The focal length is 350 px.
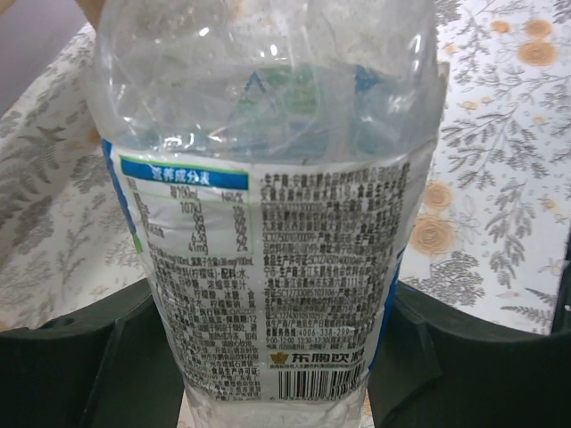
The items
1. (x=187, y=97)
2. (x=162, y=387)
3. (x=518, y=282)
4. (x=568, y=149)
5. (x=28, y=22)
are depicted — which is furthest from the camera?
(x=28, y=22)

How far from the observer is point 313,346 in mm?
82

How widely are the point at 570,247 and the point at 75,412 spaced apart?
37.6cm

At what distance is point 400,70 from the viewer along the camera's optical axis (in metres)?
0.064

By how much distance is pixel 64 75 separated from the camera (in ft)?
1.691

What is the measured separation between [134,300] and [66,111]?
49.8 cm

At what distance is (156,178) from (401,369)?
7.3cm

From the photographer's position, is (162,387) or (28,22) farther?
(28,22)

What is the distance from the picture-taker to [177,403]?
104mm

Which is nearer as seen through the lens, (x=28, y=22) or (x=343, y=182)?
(x=343, y=182)

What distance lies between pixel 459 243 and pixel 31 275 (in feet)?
1.451

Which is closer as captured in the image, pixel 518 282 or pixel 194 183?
pixel 194 183

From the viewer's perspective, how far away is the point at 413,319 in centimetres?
8.0

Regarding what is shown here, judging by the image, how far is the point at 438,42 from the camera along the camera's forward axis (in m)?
0.421

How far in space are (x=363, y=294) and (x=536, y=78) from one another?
0.433 meters

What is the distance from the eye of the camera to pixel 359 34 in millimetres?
62

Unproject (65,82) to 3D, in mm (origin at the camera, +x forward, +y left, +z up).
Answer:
(509, 313, 198)

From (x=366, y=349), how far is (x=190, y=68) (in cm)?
7.5

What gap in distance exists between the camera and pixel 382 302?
0.083 m

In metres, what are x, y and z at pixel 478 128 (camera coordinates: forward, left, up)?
(0.363, -0.210, 0.093)

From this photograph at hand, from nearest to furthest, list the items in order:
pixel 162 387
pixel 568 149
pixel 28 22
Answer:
pixel 162 387
pixel 568 149
pixel 28 22

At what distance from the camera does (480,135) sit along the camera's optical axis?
0.359m

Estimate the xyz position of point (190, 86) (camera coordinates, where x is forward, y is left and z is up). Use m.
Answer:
(0.063, 0.016, 0.024)
